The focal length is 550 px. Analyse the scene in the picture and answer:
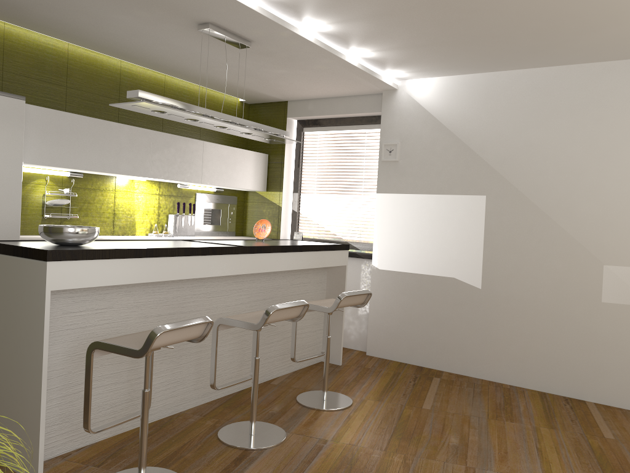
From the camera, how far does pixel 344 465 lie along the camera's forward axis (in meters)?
3.03

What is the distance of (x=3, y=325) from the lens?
281 centimetres

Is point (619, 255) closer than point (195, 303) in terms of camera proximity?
No

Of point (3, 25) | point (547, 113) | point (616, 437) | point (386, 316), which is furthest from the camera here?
point (386, 316)

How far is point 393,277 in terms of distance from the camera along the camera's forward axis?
17.7 feet

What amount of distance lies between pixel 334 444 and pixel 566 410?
2.02 metres

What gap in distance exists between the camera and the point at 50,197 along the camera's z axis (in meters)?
4.51

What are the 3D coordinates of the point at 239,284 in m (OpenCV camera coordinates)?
(-0.57, 0.36, 4.11)

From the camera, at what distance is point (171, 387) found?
3602 mm

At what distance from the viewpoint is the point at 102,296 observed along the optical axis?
3110 mm

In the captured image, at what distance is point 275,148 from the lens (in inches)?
249

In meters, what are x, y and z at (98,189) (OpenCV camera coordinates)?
(-1.94, -0.42, 4.87)

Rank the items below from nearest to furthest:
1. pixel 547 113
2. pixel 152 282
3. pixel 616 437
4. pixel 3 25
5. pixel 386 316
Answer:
1. pixel 152 282
2. pixel 616 437
3. pixel 3 25
4. pixel 547 113
5. pixel 386 316

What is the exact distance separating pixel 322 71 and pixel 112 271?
2.80 metres

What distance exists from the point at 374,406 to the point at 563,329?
5.84 feet

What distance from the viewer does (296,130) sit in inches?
250

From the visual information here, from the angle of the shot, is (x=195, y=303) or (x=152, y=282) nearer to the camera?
(x=152, y=282)

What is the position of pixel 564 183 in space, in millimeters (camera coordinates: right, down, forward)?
(2081, -439, 4551)

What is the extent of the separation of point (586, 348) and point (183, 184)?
13.2 ft

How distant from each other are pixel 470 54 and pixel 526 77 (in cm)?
65

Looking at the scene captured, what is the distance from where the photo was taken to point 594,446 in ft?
11.5

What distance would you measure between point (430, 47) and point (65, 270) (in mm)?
3152

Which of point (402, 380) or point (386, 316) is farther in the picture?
point (386, 316)
